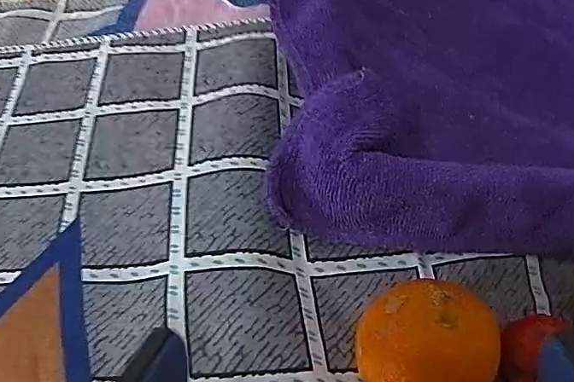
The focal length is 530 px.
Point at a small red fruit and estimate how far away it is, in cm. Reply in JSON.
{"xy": [523, 337], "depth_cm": 15.1}
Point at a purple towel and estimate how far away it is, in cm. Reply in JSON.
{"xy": [503, 91], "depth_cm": 23.4}
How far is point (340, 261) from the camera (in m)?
0.173
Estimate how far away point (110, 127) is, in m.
0.191
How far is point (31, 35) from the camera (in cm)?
21.5
